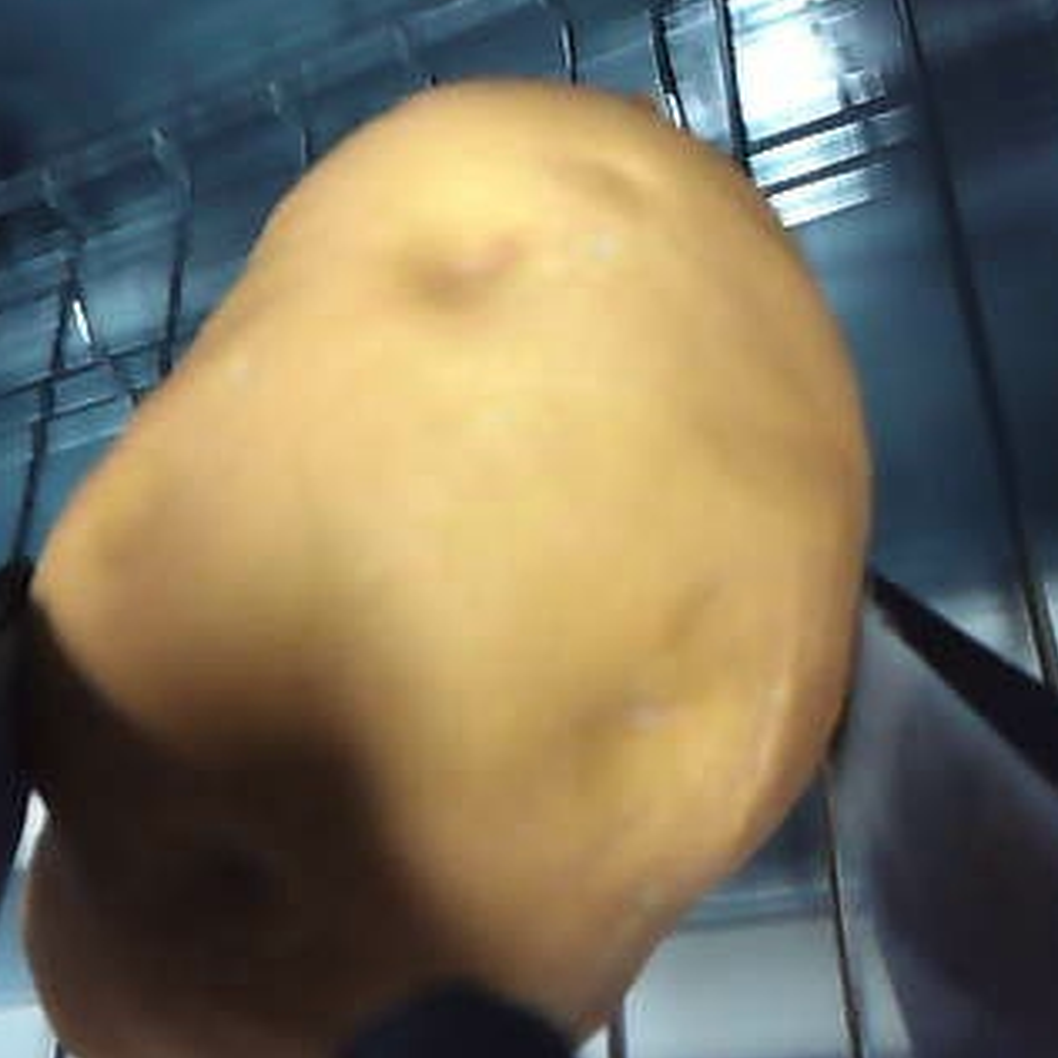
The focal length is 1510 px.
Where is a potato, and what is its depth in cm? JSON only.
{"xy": [460, 597], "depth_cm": 9.5}
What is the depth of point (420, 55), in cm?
32.2
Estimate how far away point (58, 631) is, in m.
0.110
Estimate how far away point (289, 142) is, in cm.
33.0
